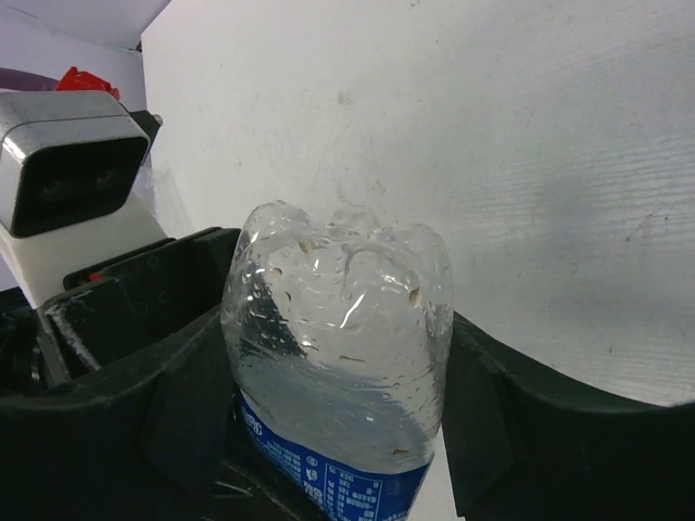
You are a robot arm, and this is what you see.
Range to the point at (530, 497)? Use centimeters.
7.1 cm
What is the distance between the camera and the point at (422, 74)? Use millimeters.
345 mm
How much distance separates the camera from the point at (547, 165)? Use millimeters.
280 mm
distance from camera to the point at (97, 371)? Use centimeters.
8.5 cm
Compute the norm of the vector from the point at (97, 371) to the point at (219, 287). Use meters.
0.090 m
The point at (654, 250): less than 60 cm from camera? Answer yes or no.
yes
